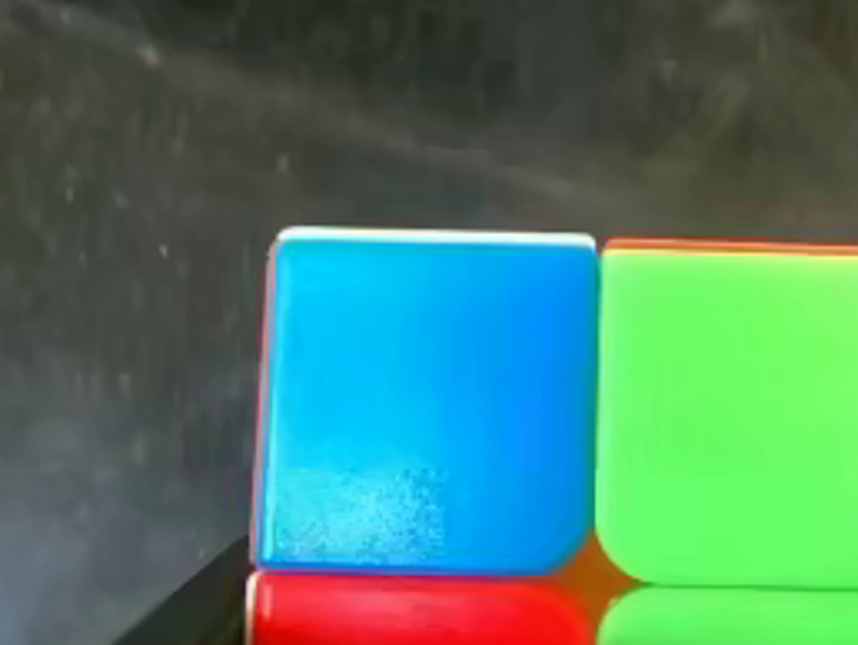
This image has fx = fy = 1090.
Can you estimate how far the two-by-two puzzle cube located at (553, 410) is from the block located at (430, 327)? Somewhere around 1.1 centimetres.
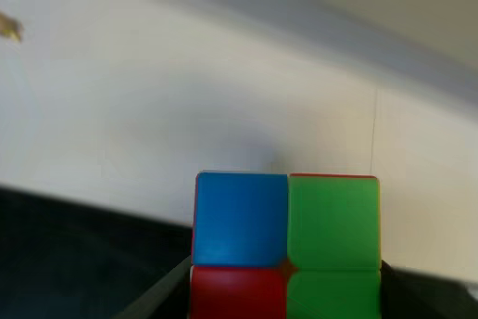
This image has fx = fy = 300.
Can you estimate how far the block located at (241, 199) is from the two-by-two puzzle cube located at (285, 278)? Somewhere around 2.3 centimetres.
